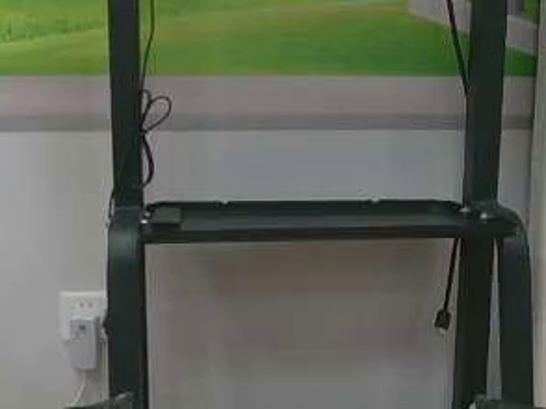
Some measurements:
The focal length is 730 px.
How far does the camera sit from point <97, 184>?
1.153 metres

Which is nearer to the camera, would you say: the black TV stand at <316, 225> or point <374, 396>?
The black TV stand at <316, 225>

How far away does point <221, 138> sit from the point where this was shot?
1.161 metres

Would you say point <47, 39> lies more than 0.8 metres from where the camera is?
Yes

